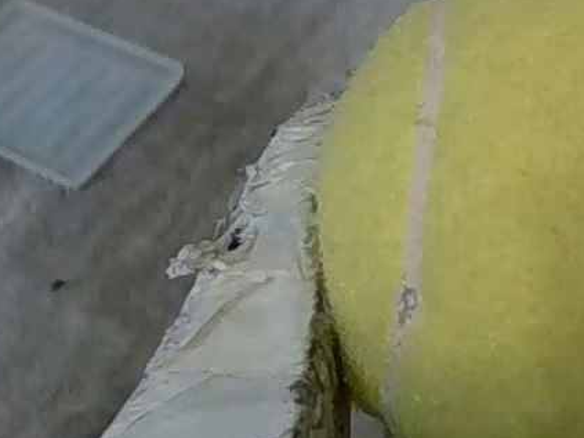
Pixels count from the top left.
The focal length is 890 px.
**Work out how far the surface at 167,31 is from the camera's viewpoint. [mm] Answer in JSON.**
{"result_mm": 1049}

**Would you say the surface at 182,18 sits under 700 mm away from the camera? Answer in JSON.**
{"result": false}

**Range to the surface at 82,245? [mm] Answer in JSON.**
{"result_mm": 928}

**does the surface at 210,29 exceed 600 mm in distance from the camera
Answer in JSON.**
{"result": true}

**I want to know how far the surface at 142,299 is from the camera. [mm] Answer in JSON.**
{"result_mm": 878}

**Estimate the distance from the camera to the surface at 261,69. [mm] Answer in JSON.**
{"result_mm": 986}

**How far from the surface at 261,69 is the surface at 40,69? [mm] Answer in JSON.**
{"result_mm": 249}

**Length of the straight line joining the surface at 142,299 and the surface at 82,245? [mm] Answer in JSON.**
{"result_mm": 93}

